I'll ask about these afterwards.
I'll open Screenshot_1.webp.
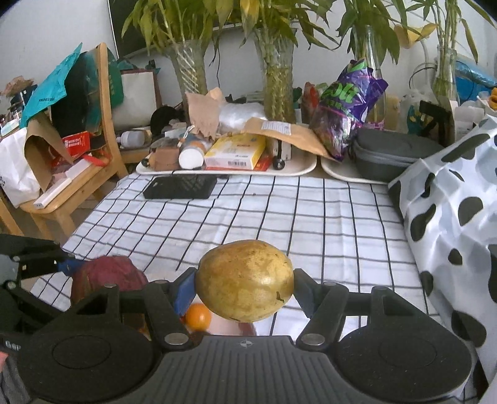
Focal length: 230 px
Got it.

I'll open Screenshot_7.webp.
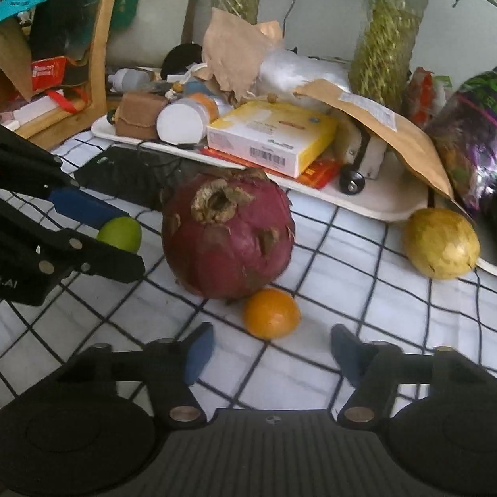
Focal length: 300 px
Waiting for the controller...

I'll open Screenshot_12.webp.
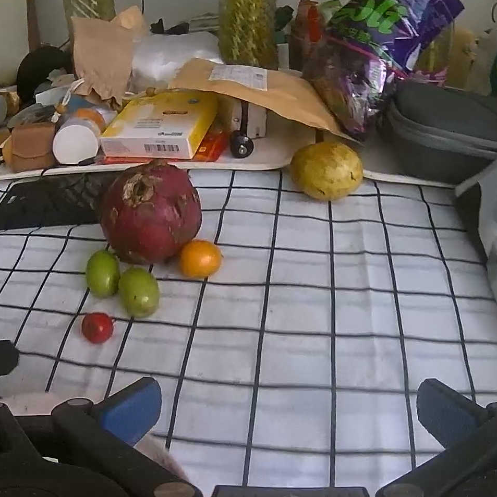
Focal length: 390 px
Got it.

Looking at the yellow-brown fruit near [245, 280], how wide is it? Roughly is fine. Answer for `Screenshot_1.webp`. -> About 5 centimetres, judging by the image.
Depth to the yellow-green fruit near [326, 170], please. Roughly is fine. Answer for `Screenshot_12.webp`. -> Approximately 32 centimetres.
